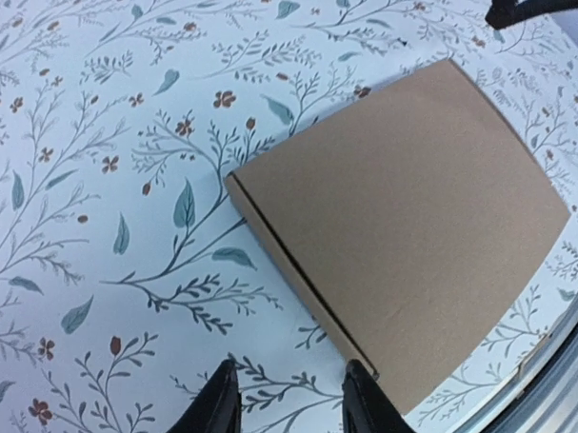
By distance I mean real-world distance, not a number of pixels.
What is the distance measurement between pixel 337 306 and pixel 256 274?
55mm

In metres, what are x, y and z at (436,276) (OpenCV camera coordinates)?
(0.080, 0.033, 0.162)

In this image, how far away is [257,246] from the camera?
19.2 centimetres

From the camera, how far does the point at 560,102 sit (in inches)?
10.53

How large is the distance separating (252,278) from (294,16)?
0.748ft

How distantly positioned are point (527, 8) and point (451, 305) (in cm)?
17.6

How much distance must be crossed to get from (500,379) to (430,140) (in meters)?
0.175

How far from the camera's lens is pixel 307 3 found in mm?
263

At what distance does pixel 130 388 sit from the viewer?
0.522 ft

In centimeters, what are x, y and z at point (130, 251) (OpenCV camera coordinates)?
(-9.7, 2.2, 18.3)

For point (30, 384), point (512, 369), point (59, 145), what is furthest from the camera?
point (59, 145)

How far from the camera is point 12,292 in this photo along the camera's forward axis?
0.165 metres

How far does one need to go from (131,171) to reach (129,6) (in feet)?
0.631

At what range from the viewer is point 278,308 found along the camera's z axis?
0.598ft

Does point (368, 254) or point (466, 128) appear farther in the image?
point (466, 128)

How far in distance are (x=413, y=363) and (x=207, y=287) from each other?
0.400ft

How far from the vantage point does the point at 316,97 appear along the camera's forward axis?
228mm

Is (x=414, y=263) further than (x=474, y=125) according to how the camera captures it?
No

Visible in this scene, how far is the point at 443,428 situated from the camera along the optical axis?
0.542ft

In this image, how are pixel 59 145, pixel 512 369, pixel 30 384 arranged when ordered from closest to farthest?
1. pixel 30 384
2. pixel 512 369
3. pixel 59 145

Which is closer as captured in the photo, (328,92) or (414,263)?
(414,263)

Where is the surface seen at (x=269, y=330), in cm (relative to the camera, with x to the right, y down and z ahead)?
(-1.1, 6.5, 17.8)

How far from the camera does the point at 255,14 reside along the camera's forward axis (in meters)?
0.252
